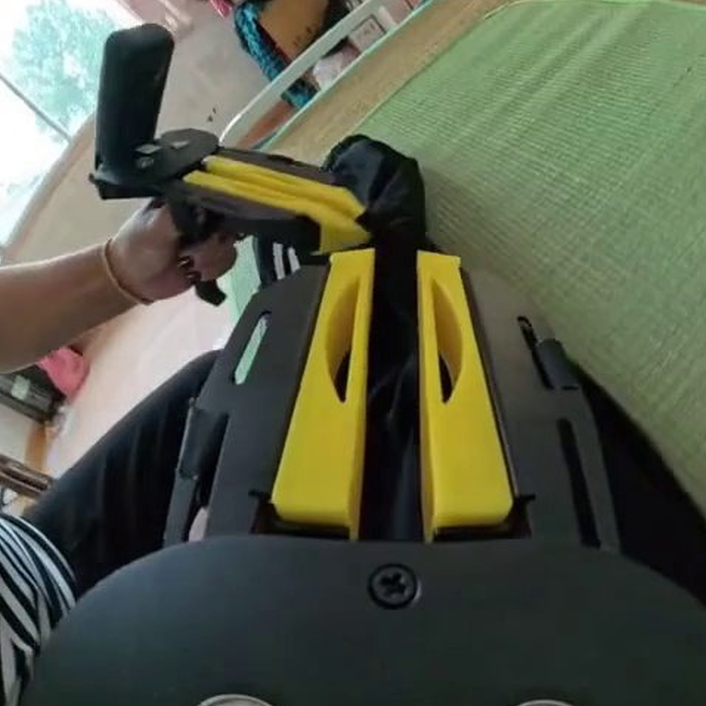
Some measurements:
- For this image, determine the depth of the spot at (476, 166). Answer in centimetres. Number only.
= 34.5
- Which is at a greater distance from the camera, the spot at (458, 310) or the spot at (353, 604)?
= spot at (458, 310)
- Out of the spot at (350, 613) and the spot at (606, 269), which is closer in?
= spot at (350, 613)
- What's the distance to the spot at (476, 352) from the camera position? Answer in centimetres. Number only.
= 8.6
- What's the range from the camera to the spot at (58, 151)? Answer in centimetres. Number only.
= 202.4
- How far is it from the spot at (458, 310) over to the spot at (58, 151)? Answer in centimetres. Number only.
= 294.4
